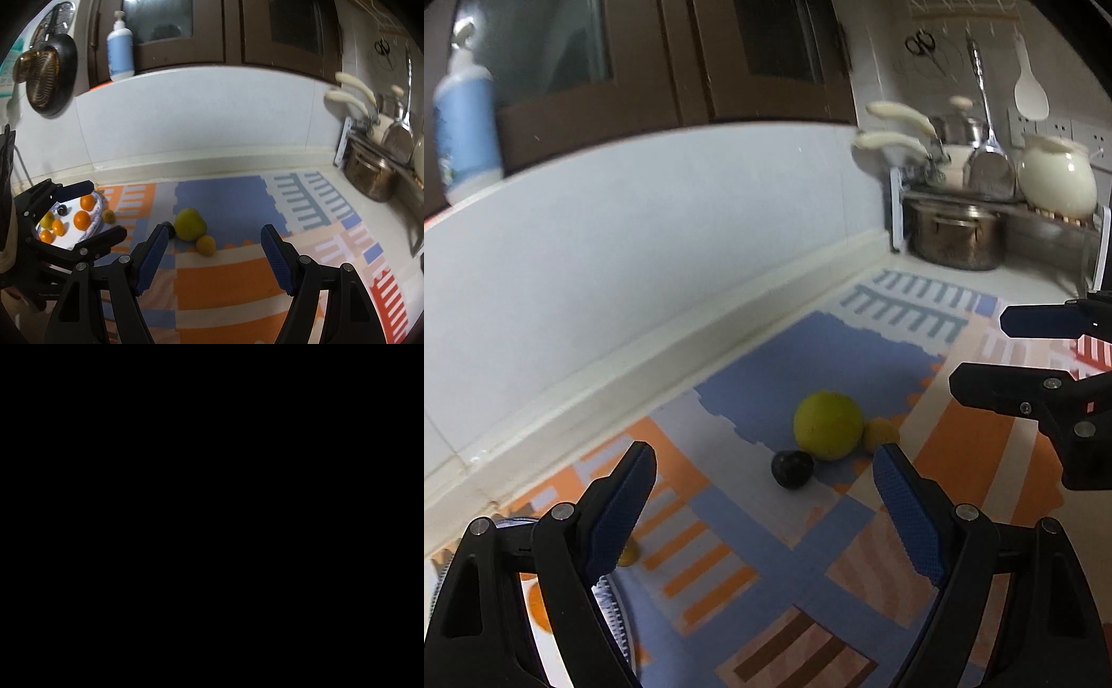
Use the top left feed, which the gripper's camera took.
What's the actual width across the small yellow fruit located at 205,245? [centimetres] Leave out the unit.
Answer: 2.8
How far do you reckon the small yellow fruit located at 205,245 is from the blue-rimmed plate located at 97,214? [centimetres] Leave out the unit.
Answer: 23.2
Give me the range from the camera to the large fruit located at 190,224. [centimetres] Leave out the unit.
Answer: 21.6
